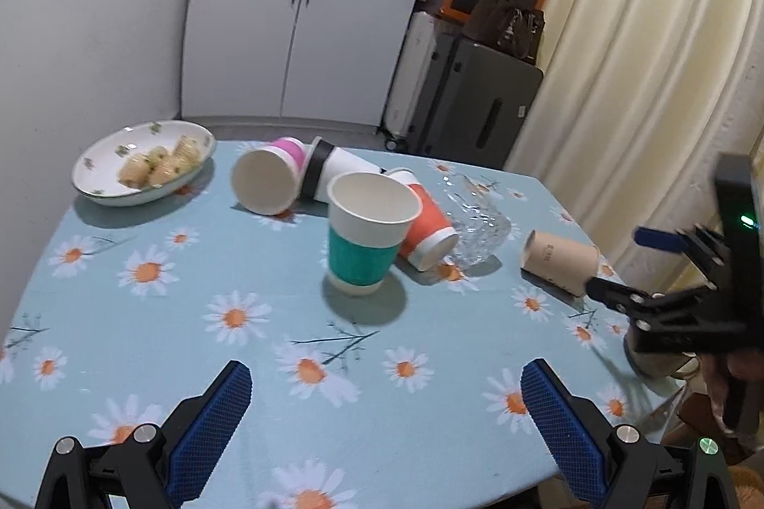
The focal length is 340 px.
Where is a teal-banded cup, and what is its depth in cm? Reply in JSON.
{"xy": [373, 237], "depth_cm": 25.0}
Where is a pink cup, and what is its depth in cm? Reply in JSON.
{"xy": [265, 178], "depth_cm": 32.7}
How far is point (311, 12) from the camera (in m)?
1.110
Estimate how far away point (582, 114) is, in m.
0.951
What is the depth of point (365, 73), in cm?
139.8
